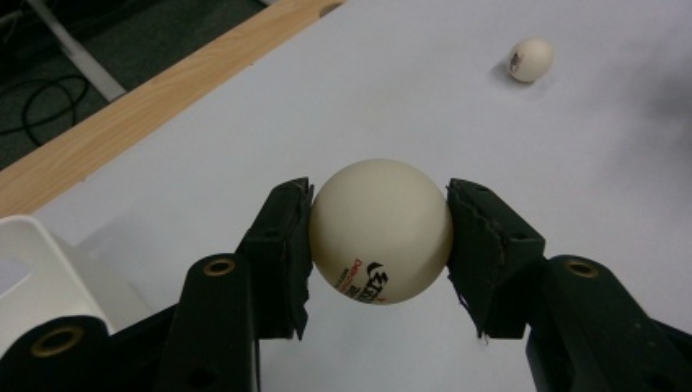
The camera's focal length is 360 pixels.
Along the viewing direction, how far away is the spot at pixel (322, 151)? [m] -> 0.320 metres
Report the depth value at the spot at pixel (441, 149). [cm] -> 31.5 centimetres
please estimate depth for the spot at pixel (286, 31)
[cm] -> 44.8 centimetres
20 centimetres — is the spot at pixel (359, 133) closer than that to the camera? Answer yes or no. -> No
